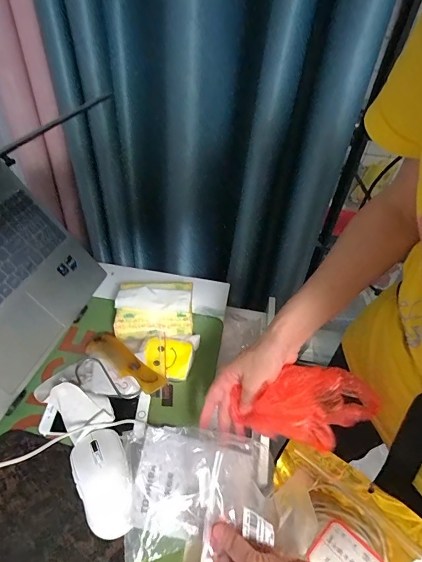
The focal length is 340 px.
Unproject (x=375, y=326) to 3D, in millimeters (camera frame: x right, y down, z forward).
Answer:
(208, 57, 425)

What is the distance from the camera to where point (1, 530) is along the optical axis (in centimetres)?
35.5

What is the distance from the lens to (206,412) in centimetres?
41.4

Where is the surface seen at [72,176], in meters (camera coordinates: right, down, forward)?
(-0.278, -0.210, 0.675)

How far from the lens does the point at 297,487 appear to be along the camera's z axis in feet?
1.06

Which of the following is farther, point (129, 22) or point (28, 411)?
point (129, 22)

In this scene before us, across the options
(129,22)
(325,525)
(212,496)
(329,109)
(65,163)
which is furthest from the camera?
(65,163)

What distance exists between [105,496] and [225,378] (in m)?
0.18

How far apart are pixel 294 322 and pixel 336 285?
0.206 ft

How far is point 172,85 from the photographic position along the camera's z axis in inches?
22.75

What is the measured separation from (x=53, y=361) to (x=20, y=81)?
0.52 m

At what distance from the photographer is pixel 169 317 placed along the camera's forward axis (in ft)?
1.72

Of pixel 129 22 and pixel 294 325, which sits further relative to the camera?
pixel 129 22

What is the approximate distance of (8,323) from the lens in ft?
1.58

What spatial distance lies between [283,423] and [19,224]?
0.48 metres

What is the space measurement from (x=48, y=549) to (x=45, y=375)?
0.21m

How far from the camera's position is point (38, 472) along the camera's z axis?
40.0 centimetres

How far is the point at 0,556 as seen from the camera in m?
0.34

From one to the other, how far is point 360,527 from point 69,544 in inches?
12.48

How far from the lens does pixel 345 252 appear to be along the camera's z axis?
1.254ft

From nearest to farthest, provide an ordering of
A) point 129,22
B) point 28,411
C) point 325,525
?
1. point 325,525
2. point 28,411
3. point 129,22

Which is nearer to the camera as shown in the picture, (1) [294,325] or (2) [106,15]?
(1) [294,325]

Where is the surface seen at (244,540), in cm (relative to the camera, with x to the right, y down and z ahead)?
(3.2, 24.3, 31.6)
